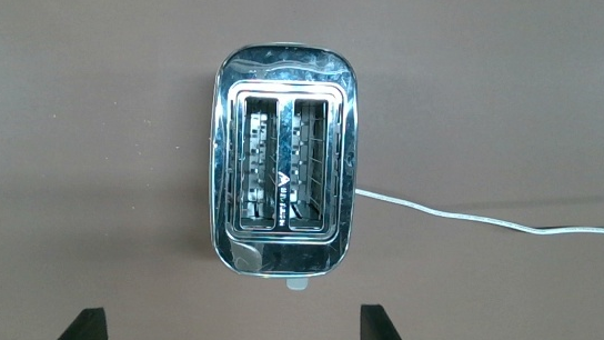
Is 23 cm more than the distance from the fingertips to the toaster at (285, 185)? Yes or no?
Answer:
no
